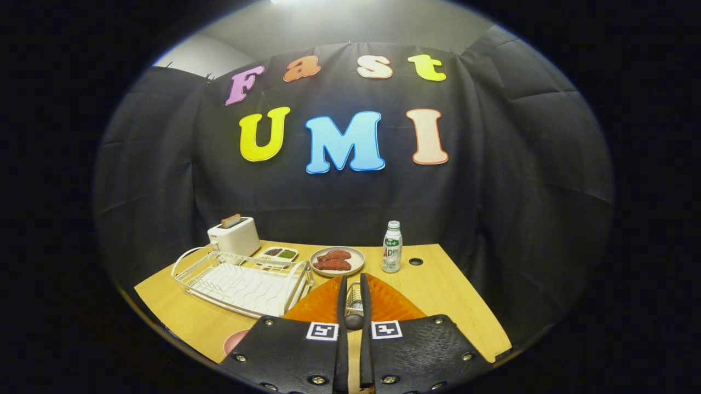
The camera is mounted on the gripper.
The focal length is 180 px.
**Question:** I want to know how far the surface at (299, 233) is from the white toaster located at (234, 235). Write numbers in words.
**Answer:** Thirty-two centimetres.

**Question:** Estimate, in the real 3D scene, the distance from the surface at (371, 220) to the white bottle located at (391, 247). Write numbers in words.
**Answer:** Twenty-seven centimetres.

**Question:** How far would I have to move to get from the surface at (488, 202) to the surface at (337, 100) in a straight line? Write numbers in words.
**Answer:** Eighty-nine centimetres.

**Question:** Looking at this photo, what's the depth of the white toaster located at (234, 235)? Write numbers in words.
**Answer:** Fifty-five centimetres.

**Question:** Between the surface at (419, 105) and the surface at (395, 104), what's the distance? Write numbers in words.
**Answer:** Eleven centimetres.

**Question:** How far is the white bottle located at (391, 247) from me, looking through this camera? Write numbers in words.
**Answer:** Fifty-two centimetres.

